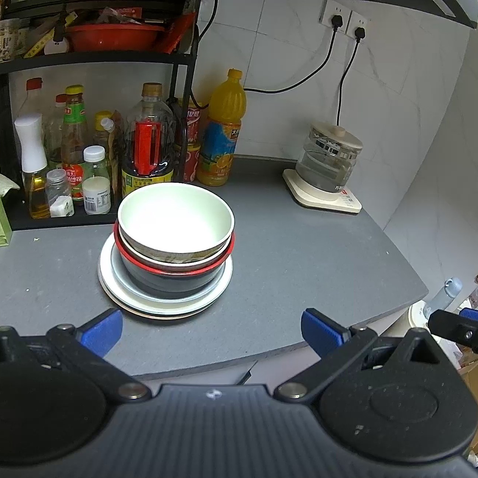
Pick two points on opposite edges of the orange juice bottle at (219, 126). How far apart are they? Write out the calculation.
Real size ≈ 7.1 cm
Opposite edges: (207, 124), (239, 130)
Size in pixels = √((239 - 207)² + (130 - 124)²) = 33 px
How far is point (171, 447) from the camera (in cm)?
4.1
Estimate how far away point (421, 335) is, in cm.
7.5
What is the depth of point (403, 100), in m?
0.70
